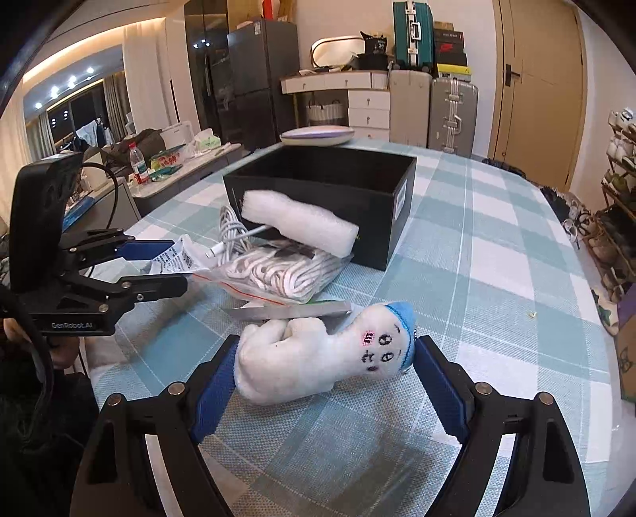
Relative to the camera, is the plush toy near (318,358) farther off than the spot at pixel (238,150)?
No.
How far is the spot at pixel (200,198) from me, looking through this camera? Answer in m. Round it. Tell me briefly.
Approximately 0.37 m.
Estimate how far from the lens the spot at pixel (189,117) is. Answer in m. Round it. Tell me briefly.
Roughly 2.34 m.
Need the closer of the spot at pixel (225,453) and the spot at pixel (151,246) to the camera. Tell me briefly.
The spot at pixel (225,453) is closest.
